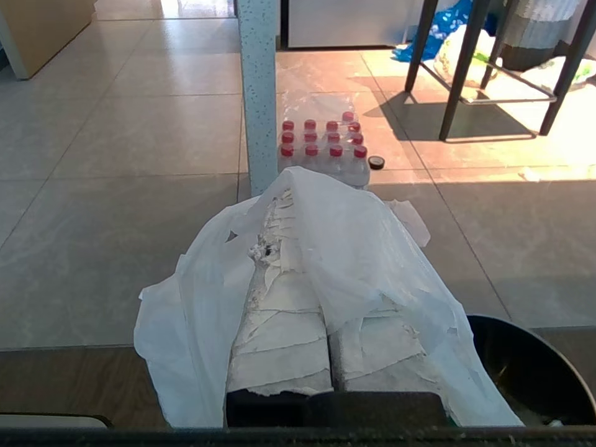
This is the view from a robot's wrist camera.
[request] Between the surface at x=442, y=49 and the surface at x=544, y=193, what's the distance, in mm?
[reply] Around 1081 millimeters
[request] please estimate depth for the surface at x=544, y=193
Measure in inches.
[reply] Around 50.5 inches
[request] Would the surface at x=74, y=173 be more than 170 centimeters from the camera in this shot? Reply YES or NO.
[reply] NO
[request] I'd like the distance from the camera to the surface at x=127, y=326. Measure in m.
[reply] Around 0.839 meters
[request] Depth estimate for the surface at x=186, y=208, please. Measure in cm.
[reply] Around 114.0 centimeters
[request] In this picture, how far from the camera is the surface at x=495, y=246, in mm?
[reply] Around 1087 millimeters
